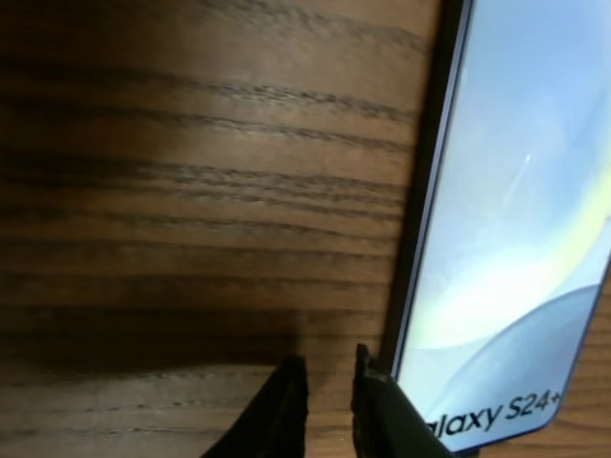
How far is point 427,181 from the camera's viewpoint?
92 mm

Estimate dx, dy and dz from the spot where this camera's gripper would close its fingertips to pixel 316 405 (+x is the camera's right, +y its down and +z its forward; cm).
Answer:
(-0.3, 1.3, 1.5)

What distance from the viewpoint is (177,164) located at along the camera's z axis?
0.260ft

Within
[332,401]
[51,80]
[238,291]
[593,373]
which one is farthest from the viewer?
[593,373]

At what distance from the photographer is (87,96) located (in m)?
0.07

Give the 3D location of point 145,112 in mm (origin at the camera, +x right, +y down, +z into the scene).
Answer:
(-28, -20, 75)

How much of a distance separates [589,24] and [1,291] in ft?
0.44

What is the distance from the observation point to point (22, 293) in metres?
0.08

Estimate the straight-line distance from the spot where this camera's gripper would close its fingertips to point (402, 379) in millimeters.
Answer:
24

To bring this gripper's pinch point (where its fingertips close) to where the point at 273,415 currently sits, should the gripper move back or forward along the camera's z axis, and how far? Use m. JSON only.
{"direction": "back", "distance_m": 0.029}

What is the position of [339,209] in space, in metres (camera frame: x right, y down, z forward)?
(0.008, -0.004, 0.094)

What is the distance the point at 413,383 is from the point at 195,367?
2.24 inches

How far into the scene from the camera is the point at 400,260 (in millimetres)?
103

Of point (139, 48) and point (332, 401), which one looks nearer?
point (139, 48)

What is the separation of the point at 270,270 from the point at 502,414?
0.09m

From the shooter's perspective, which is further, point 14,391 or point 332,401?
point 332,401

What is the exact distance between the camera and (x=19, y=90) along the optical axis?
2.68 inches

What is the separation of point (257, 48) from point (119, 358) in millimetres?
68

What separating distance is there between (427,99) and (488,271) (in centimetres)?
4.7

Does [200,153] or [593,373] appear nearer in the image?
[200,153]

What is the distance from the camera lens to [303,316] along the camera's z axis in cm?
10.0

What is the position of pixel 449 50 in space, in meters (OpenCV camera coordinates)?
(0.030, -0.037, 0.084)

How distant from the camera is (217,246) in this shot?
0.09 m

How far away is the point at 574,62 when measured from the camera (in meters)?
0.09

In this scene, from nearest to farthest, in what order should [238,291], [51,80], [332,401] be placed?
1. [51,80]
2. [238,291]
3. [332,401]

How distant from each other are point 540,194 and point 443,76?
42mm

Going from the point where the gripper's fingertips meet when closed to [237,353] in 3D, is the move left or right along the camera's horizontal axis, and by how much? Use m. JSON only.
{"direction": "left", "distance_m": 0.022}
